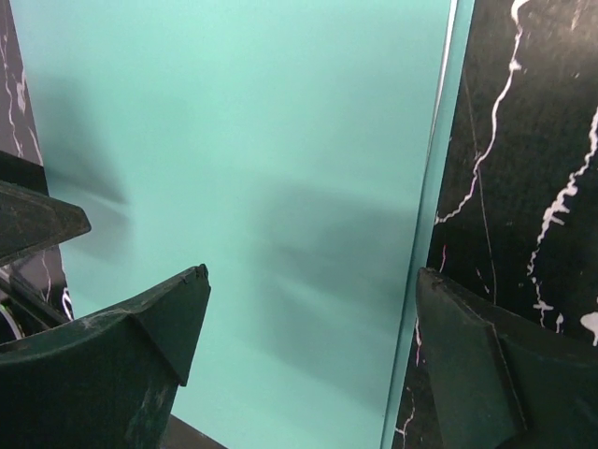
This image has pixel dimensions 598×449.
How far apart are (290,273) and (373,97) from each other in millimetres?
85

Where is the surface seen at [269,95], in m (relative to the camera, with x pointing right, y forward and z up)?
(-0.011, 0.162, 0.051)

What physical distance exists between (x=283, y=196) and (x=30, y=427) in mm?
121

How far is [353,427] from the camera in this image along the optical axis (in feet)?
0.618

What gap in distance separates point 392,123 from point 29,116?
0.280 metres

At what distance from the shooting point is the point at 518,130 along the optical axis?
117mm

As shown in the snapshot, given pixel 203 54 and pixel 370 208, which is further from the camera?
pixel 203 54

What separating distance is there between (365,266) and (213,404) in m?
0.156

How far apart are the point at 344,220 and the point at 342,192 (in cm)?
1.1

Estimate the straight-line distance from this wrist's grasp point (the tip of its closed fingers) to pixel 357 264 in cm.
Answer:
2.3

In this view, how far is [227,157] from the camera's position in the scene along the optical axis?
18.4cm

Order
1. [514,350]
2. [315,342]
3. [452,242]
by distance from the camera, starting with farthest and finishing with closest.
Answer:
[315,342], [452,242], [514,350]

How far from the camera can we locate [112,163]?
23.5 centimetres

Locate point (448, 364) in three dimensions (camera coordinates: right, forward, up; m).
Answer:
(0.041, 0.108, -0.038)

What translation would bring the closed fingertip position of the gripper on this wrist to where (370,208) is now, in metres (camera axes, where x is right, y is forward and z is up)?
(0.023, 0.001, 0.025)

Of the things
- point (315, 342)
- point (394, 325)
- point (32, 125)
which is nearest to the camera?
point (394, 325)

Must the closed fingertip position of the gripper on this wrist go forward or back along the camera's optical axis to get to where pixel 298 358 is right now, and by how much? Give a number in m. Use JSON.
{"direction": "forward", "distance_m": 0.047}

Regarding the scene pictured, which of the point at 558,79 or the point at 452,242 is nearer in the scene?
the point at 558,79

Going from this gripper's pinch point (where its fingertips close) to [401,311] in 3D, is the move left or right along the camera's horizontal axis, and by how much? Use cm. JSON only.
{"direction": "right", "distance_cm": 3.6}

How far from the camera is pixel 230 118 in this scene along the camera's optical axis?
0.177 m

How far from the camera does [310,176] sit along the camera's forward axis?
6.36 inches

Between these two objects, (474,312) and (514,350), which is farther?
(474,312)

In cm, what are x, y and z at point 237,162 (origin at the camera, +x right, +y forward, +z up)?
(-2.6, 18.1, 2.7)

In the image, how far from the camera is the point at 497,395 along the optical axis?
0.251ft

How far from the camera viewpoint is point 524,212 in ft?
0.398

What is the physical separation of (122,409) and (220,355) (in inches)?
5.76

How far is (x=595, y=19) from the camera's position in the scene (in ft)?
0.321
